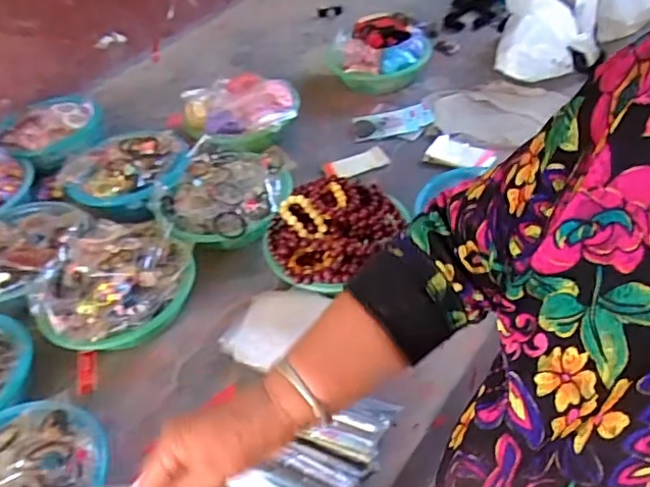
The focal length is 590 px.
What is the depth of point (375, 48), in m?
1.307
